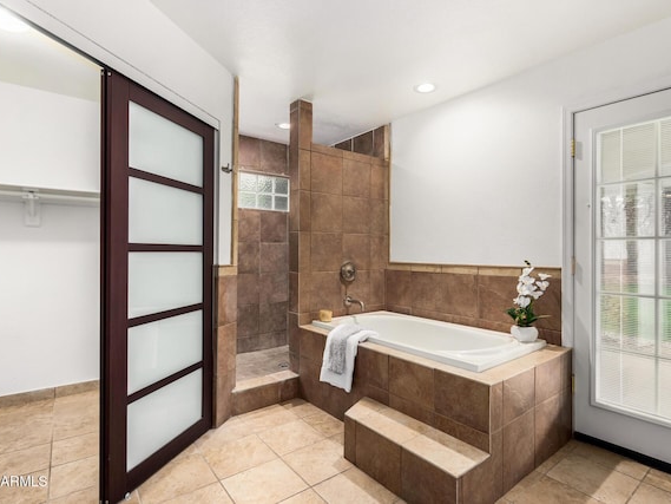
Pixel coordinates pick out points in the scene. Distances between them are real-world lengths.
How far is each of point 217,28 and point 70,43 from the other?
0.89 m

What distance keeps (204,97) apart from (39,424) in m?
2.61

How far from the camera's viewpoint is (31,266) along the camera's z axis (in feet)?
9.23

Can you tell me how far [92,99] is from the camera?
2945 millimetres

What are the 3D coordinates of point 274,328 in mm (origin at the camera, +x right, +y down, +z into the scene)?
(-729, 915, 4149)

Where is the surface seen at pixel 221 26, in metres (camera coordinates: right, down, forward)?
(-0.69, -1.36, 2.11)

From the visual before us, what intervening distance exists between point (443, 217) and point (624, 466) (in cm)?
210

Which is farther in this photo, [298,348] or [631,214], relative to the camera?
[298,348]

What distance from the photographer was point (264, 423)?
8.58 feet

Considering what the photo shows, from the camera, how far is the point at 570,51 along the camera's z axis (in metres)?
2.32

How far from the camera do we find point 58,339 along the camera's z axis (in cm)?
294

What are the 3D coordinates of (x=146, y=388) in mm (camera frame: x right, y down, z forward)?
(-1048, 761, 1945)

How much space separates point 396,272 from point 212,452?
229cm

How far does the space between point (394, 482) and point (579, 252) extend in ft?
6.18

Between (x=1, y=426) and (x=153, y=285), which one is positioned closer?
(x=153, y=285)

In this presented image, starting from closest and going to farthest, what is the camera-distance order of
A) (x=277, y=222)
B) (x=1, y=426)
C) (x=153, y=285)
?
(x=153, y=285), (x=1, y=426), (x=277, y=222)

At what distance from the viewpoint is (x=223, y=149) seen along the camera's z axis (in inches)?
104

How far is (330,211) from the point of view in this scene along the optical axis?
338 centimetres

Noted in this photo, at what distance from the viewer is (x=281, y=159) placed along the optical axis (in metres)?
4.30

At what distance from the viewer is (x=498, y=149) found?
2776 mm

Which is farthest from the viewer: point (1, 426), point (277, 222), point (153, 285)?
point (277, 222)

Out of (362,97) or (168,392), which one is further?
(362,97)

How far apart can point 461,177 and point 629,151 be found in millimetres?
1156
